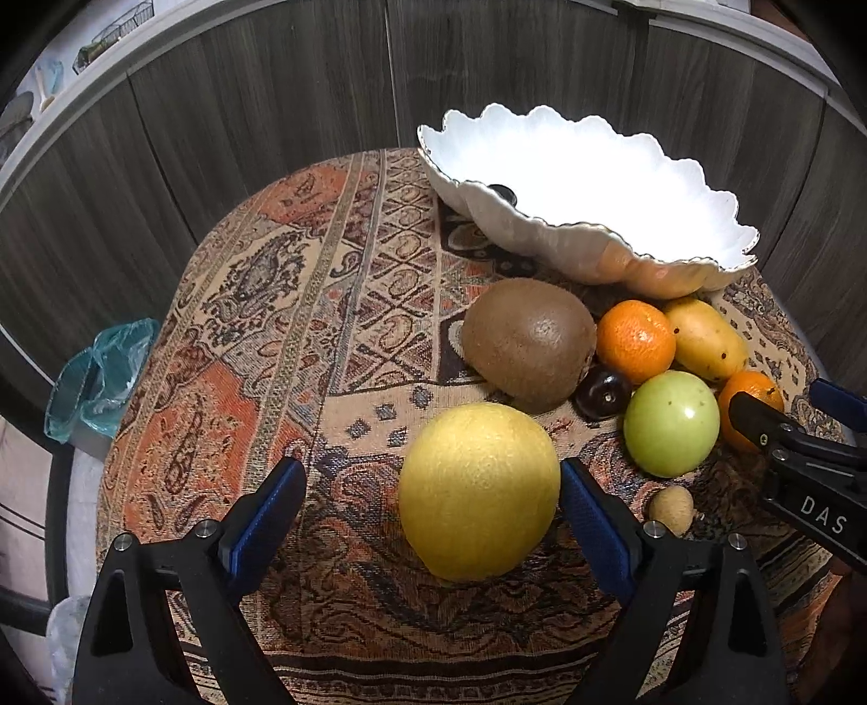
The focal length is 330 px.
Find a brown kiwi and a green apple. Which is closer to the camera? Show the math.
Brown kiwi: pixel (529, 342), depth ≈ 12.8 cm
Green apple: pixel (672, 423), depth ≈ 10.7 cm
Depths: 10.7 < 12.8
Answer: green apple
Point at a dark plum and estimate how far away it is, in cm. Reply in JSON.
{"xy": [603, 393], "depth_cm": 13.8}
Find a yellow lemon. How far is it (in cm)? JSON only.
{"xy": [480, 507], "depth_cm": 8.6}
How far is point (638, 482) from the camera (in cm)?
12.8
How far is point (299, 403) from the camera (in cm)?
15.9
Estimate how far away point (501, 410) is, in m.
0.106
